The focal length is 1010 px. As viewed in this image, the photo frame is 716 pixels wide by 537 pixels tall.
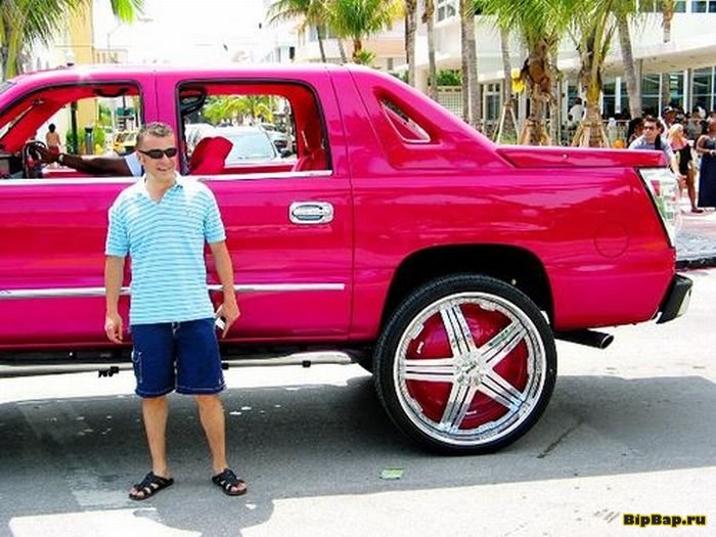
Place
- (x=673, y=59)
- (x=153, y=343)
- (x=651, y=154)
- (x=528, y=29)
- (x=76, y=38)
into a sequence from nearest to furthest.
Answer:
(x=153, y=343) < (x=651, y=154) < (x=528, y=29) < (x=673, y=59) < (x=76, y=38)

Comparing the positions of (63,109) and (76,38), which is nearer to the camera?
(63,109)

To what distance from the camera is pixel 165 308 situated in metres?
4.41

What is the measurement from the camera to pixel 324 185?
4.93m

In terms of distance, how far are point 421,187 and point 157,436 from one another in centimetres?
175

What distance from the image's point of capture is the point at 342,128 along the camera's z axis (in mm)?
5039

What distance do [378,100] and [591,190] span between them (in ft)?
3.86

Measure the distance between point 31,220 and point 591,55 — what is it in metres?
11.9

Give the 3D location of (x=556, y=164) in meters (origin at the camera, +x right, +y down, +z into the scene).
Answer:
(1.01, -0.53, 5.13)

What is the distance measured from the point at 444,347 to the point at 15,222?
7.15 ft

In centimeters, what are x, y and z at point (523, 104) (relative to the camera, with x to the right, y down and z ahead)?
(571, -566, 3481)

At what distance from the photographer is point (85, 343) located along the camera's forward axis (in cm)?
489

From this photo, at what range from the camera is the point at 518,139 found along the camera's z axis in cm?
2089

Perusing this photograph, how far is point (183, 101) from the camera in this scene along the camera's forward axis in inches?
202

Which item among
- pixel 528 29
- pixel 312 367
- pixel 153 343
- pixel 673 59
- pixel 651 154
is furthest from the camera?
pixel 673 59

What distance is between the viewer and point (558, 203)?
508cm

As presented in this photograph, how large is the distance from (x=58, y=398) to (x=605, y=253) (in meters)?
3.52

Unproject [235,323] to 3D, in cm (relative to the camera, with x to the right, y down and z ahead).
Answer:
(-60, 27, 492)

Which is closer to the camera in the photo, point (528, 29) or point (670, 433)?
point (670, 433)

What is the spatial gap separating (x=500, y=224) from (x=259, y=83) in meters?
1.43

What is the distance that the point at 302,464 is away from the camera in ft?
16.8

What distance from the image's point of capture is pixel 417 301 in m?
4.99
